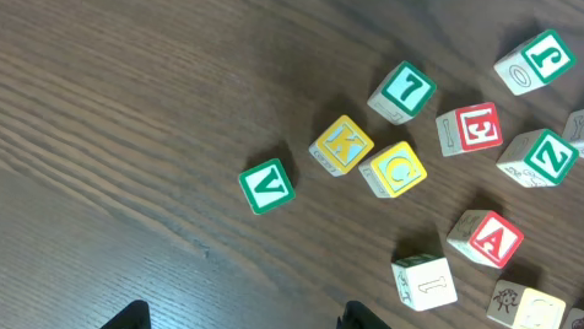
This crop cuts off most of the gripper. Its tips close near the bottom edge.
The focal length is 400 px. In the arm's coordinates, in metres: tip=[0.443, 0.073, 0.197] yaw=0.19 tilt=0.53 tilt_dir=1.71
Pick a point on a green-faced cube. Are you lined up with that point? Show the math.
Green-faced cube: at (265, 183)
Spot straight below the gripper: (233, 249)
Error right in the image ≈ 0.021 m
Error up in the image ≈ 0.047 m
Image right, in the arm's axes = (cos(yaw), sin(yaw)) = (cos(0.19), sin(0.19)) = (0.982, 0.189)
Image up, in the arm's axes = (-sin(yaw), cos(yaw)) = (-0.189, 0.982)
Move = error right × image right + error up × image up = 0.021 × (0.982, 0.189) + 0.047 × (-0.189, 0.982) = (0.012, 0.050) m
Target = tip + move = (0.443, 0.073) + (0.012, 0.050) = (0.455, 0.123) m
Distance to move = √(0.012² + 0.050²) = 0.051 m
Lined up (within 0.02 m)? 0.051 ≥ 0.02, so no
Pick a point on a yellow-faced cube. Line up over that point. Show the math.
Yellow-faced cube: at (341, 146)
Spot straight below the gripper: (233, 249)
Error right in the image ≈ 0.073 m
Error up in the image ≈ 0.073 m
Image right, in the arm's axes = (cos(yaw), sin(yaw)) = (cos(0.19), sin(0.19)) = (0.982, 0.189)
Image up, in the arm's axes = (-sin(yaw), cos(yaw)) = (-0.189, 0.982)
Move = error right × image right + error up × image up = 0.073 × (0.982, 0.189) + 0.073 × (-0.189, 0.982) = (0.058, 0.085) m
Target = tip + move = (0.443, 0.073) + (0.058, 0.085) = (0.501, 0.158) m
Distance to move = √(0.058² + 0.085²) = 0.103 m
Lined up to begin with (within 0.02 m)? 0.103 ≥ 0.02, so no
